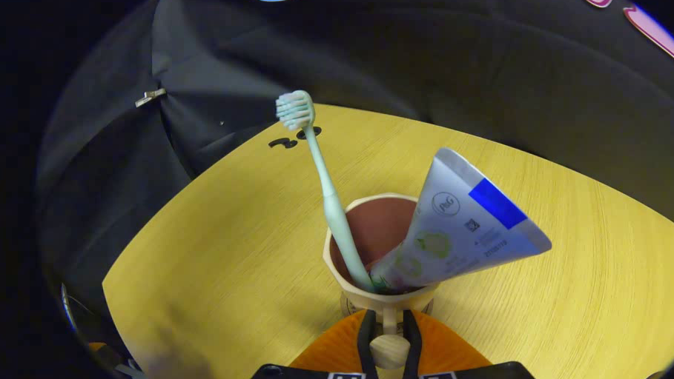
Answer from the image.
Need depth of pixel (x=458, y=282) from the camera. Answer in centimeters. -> Approximately 19.8 centimeters
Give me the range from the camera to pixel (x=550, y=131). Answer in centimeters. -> Approximately 24.6 centimeters
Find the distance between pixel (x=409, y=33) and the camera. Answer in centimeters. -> Approximately 27.8 centimeters
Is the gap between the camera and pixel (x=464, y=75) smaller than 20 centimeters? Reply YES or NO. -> NO
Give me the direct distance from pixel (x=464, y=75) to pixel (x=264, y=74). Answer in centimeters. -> Approximately 51.9 centimeters
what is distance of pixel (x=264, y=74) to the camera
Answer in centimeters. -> Approximately 57.5 centimeters
